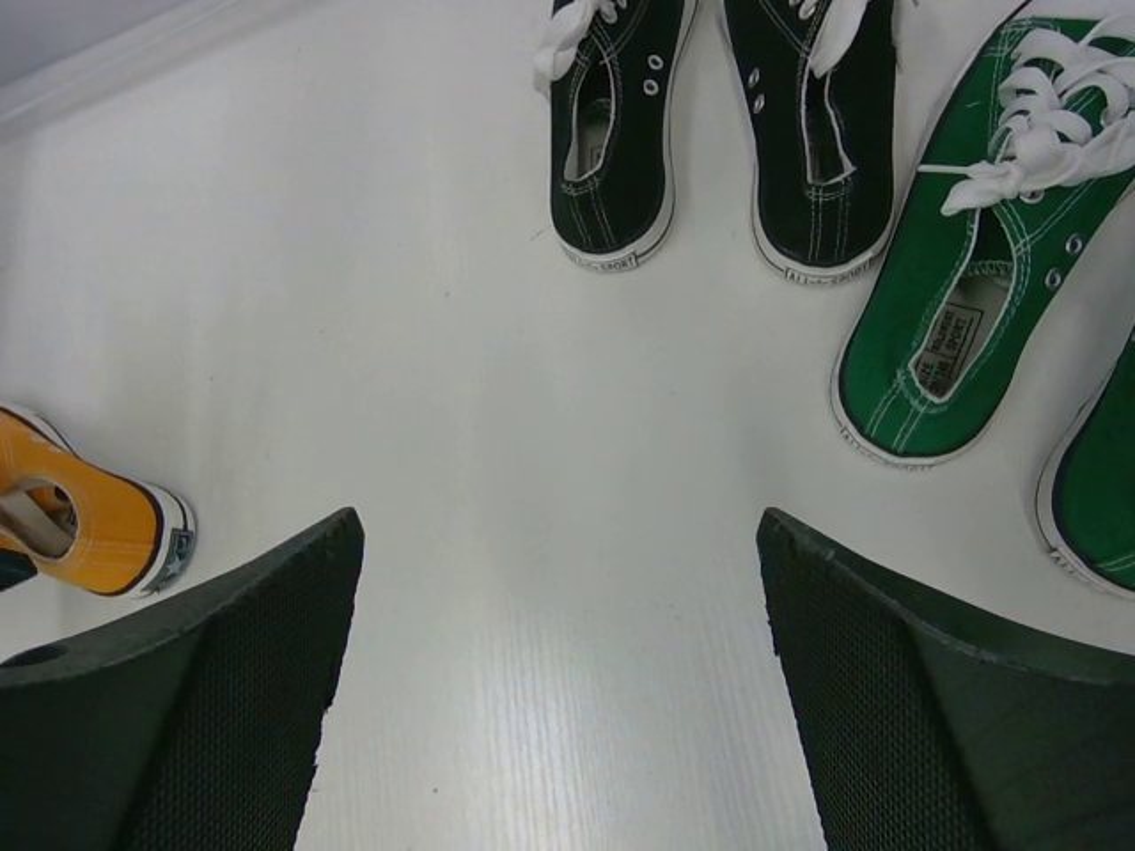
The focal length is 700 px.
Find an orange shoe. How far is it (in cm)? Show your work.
Position in the image: (112, 536)
Edges: (42, 572), (102, 470)
Size in pixels = √((102 - 42)² + (572 - 470)²) = 118 px
Actual size ≈ 5.9 cm
Distance = focal length · actual size / size in pixels = 700 · 5.9 / 118 = 35.0 cm
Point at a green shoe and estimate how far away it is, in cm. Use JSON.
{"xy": [1025, 167], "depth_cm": 23.8}
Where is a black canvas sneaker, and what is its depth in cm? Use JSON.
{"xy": [609, 52], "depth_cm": 33.1}
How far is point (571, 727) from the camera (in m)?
0.314
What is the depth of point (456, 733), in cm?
32.9
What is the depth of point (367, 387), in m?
0.402
